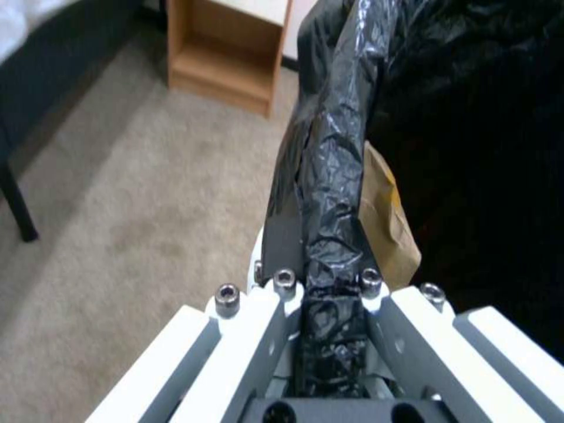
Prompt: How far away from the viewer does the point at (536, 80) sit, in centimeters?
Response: approx. 18.3 cm

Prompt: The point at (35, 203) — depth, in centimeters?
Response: approx. 65.1 cm

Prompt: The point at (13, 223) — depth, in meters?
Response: approx. 0.612 m

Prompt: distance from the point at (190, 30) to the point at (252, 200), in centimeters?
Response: approx. 69.3 cm

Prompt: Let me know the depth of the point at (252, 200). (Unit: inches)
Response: approx. 33.6 in

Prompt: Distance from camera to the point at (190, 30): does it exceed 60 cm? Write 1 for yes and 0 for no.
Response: 1

